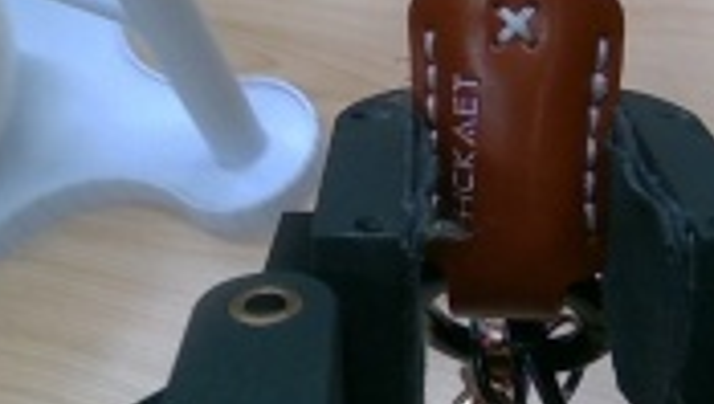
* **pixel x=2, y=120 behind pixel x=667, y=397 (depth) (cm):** 24.1
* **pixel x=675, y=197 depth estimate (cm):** 7.7
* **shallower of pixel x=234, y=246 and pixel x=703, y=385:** pixel x=703, y=385
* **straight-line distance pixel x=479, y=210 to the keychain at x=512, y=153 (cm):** 0.7
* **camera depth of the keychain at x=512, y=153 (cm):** 8.7
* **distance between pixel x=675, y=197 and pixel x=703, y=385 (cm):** 1.6
